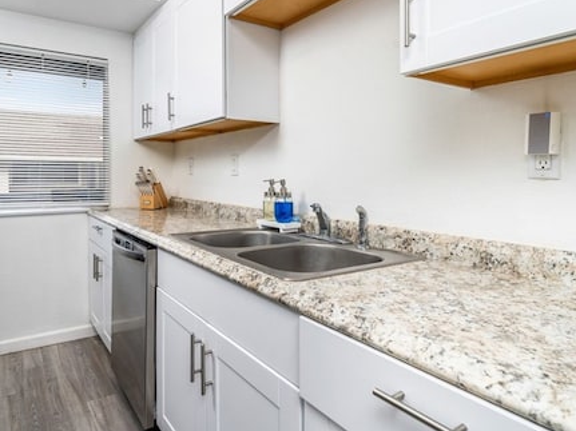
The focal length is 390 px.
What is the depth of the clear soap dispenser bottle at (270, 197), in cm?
186.7
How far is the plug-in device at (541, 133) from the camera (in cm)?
100.3
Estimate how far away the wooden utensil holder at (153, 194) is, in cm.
288.7
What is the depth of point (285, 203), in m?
1.778
